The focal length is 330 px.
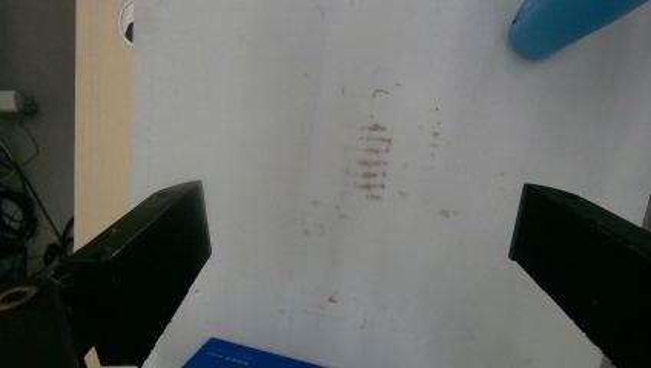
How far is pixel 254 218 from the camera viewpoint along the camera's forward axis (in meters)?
0.350

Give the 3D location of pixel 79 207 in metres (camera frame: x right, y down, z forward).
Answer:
(-0.307, 0.029, 0.411)

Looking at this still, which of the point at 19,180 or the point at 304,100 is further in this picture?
the point at 19,180

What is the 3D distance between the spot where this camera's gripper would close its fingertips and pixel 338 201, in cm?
21.8

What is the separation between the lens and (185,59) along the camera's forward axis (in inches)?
13.44

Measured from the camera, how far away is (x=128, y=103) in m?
0.381

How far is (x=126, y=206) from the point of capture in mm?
397

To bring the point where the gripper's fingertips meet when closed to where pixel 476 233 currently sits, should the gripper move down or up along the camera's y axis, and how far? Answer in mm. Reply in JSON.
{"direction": "down", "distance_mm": 39}

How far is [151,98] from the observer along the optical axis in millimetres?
354

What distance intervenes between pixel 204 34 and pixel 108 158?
19.3cm

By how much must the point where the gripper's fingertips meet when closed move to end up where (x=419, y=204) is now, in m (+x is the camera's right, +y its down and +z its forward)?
(0.080, 0.012, 0.204)

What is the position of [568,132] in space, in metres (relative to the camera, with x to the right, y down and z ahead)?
(0.211, -0.045, 0.287)

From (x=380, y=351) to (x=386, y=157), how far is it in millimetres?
201

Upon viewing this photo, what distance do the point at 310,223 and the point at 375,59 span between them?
0.170 m

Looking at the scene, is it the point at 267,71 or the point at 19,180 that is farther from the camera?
the point at 19,180

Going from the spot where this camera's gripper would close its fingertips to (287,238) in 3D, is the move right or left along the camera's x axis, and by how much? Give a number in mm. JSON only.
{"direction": "left", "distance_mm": 49}

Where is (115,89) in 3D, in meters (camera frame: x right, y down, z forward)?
(-0.243, -0.110, 0.383)

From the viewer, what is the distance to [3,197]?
4.027ft

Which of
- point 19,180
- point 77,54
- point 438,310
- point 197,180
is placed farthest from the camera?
point 19,180

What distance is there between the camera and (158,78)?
0.349 metres

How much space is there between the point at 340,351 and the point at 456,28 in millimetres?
337

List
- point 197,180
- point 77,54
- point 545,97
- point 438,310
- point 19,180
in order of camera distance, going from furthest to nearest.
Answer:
1. point 19,180
2. point 77,54
3. point 197,180
4. point 438,310
5. point 545,97

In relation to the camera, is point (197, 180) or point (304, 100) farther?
point (197, 180)

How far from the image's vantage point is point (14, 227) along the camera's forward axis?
4.070 ft

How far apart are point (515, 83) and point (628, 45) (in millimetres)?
89

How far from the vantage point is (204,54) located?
0.337 metres

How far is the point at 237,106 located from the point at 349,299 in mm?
228
